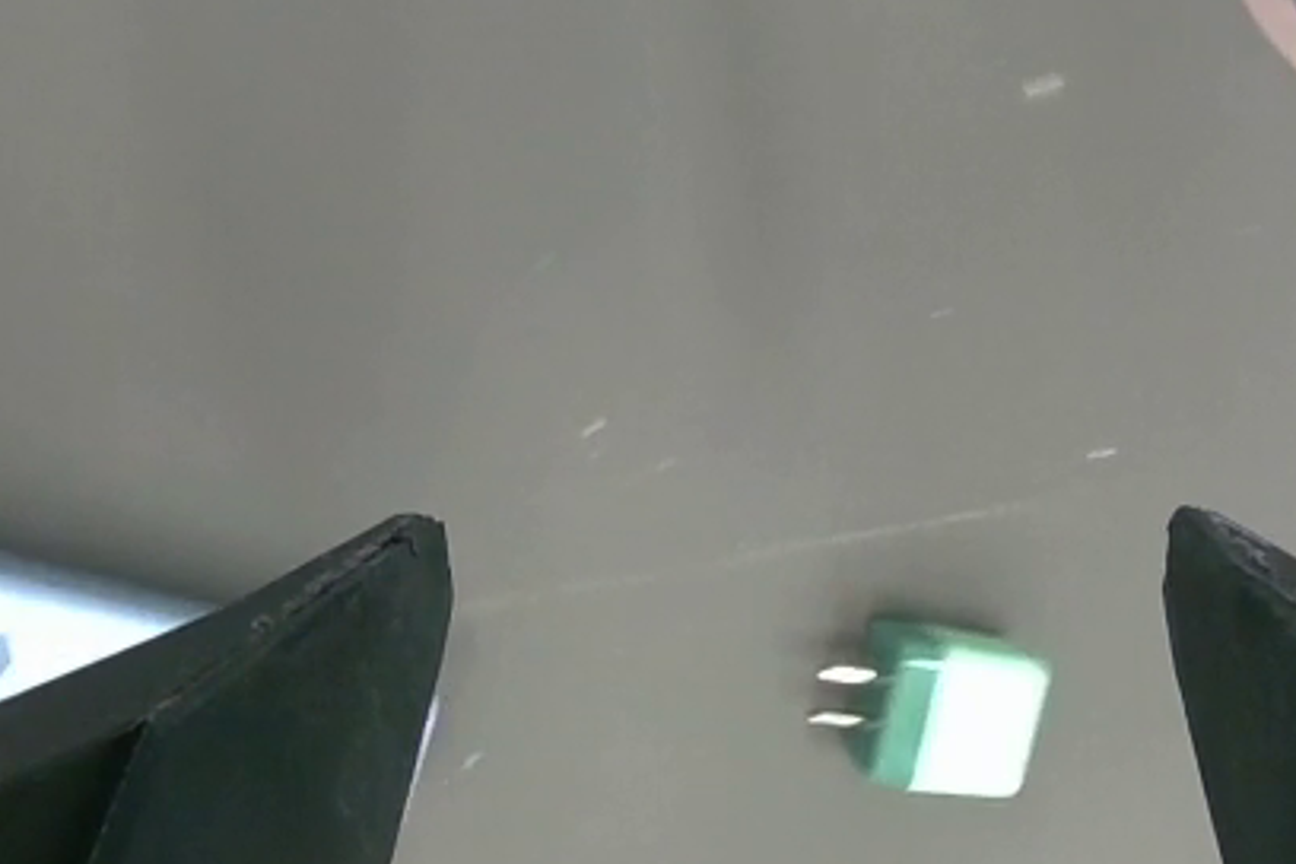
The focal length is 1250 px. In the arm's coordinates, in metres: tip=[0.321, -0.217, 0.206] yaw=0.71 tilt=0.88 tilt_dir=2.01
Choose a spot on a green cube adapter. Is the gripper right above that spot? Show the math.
Green cube adapter: pixel (945, 709)
Going straight down, the gripper lands at: (598, 432)
Error right in the picture ≈ 0.087 m
Error up in the picture ≈ -0.075 m
Picture right, in the arm's axes = (cos(yaw), sin(yaw)) = (cos(0.71), sin(0.71)) = (0.758, 0.652)
Picture up, in the arm's axes = (-sin(yaw), cos(yaw)) = (-0.652, 0.758)
Move = error right × picture right + error up × picture up = 0.087 × (0.758, 0.652) + (-0.075) × (-0.652, 0.758) = (0.115, 0.000) m
New position = tip + move = (0.321, -0.217) + (0.115, 0.000) = (0.436, -0.217) m
Length of the move = √(0.115² + 0.000²) = 0.115 m
Lined up (within 0.02 m)? 0.115 ≥ 0.02, so no
